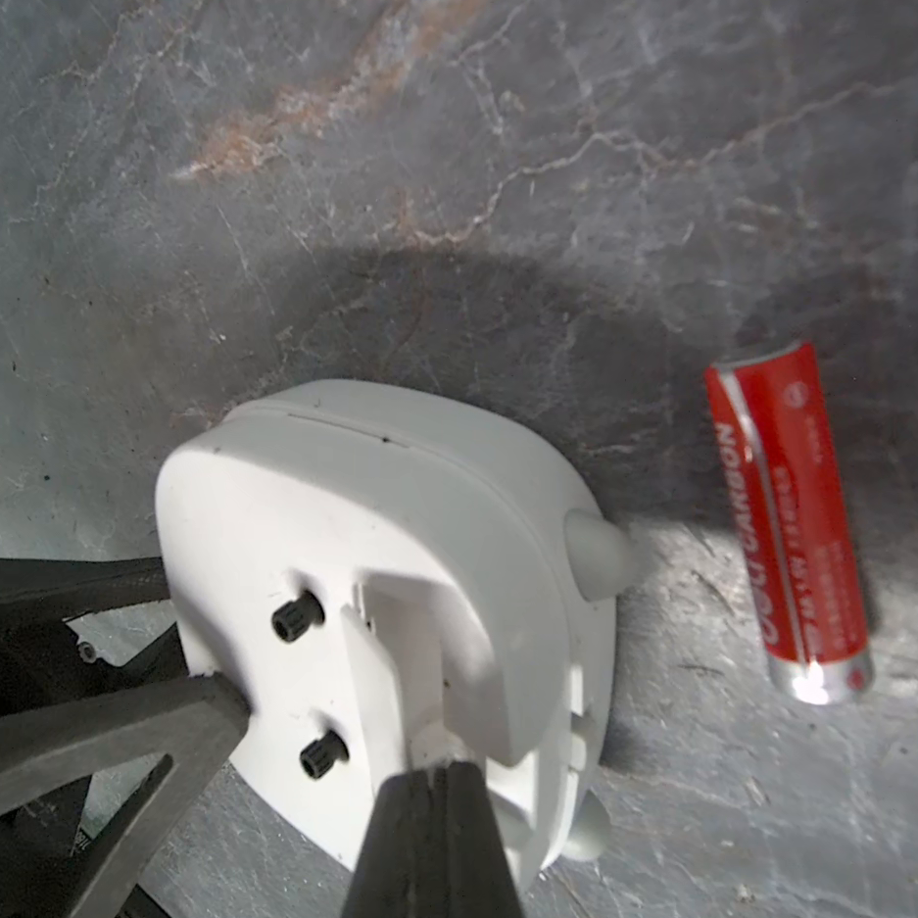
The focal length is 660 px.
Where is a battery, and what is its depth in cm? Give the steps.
Position in the image: (766, 389)
Opposite edges: (756, 355), (829, 704)
Span in the image = √((829 − 756)² + (704 − 355)²) = 357 px
Physical span ≈ 4.8 cm
Distance from the camera = focal length × physical span / span in the image = 660 × 4.8 / 357 = 8.9 cm
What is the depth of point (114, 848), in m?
0.140
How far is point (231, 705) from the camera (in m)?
0.138
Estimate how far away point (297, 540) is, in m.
0.112
